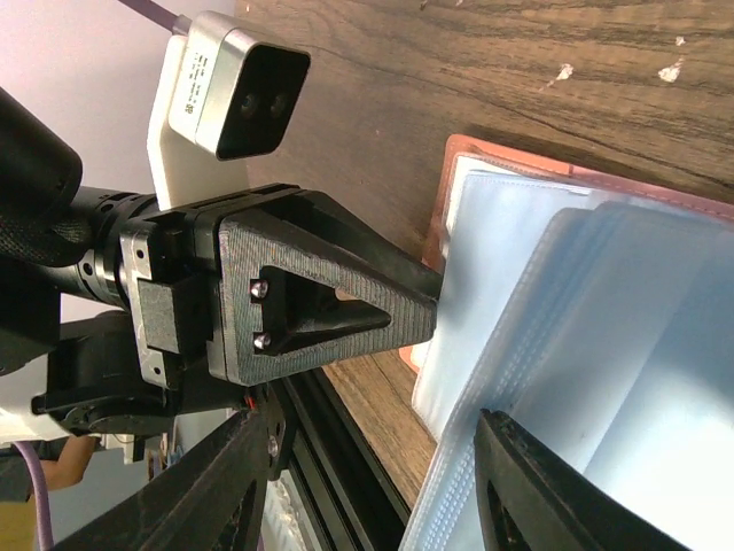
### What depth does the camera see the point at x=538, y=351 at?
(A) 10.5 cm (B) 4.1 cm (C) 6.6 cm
A

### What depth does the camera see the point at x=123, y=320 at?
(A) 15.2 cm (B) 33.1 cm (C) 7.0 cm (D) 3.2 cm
B

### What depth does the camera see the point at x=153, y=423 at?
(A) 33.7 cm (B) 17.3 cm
A

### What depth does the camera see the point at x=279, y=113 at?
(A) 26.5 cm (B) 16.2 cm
B

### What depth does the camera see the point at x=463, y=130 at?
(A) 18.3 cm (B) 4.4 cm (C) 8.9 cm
A

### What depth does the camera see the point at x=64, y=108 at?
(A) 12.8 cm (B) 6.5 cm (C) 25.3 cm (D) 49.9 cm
D

